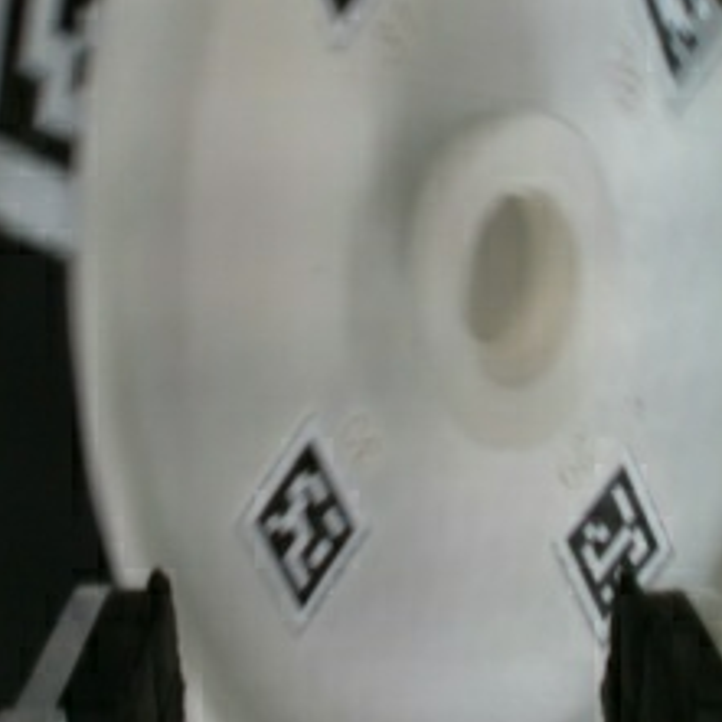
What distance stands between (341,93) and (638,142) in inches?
3.18

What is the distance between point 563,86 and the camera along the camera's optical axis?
0.137 metres

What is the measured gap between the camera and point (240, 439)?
5.61 inches

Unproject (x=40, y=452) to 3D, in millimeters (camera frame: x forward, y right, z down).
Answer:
(145, -89, 14)

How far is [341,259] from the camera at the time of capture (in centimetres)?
14.2

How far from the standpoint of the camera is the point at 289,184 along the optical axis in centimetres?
14.0

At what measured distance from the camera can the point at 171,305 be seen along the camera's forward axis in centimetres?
13.8

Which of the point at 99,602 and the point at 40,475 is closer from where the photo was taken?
the point at 99,602

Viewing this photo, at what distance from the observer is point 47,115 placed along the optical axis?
0.134 metres

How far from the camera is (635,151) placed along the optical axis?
0.458 ft

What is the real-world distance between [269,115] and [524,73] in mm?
68

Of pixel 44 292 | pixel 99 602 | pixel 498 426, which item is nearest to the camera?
pixel 99 602

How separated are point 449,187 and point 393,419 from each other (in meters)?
0.043

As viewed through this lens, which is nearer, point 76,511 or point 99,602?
point 99,602

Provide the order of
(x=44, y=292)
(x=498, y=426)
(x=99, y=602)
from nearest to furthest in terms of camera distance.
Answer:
1. (x=99, y=602)
2. (x=498, y=426)
3. (x=44, y=292)

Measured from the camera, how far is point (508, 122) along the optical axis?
0.114 m

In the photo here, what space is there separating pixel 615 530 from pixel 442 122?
0.275 ft

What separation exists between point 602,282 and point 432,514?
0.058 meters

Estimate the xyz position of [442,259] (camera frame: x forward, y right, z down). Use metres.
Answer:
(0.114, 0.018, -0.013)

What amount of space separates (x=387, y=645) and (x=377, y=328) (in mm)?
53

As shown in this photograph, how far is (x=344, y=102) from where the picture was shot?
0.138 m

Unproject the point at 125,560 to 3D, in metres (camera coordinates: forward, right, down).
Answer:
(0.130, -0.059, 0.028)
